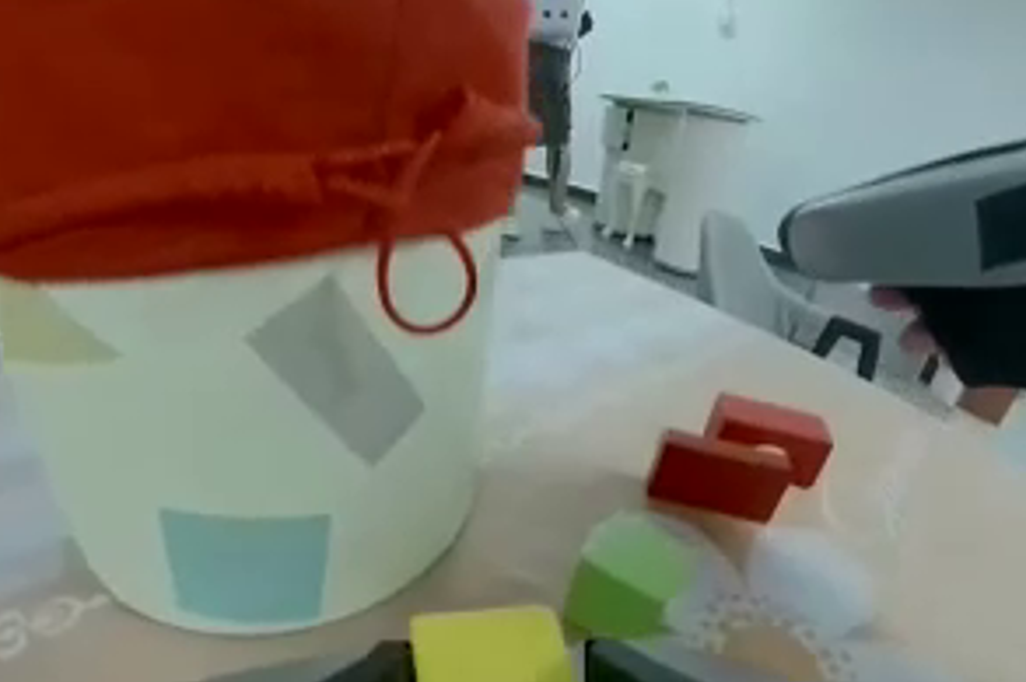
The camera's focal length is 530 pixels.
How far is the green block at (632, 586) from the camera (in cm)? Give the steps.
Physical span ≈ 2.8 cm
Opposite edges: (584, 564), (666, 603)
Span in pixels = sqrt((666 - 584)^2 + (603 - 564)^2) = 91 px
Distance = focal length * physical span / span in pixels = 530 * 2.8 / 91 = 16.3 cm
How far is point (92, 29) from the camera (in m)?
0.071
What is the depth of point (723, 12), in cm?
258.4
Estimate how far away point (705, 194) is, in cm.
222.8
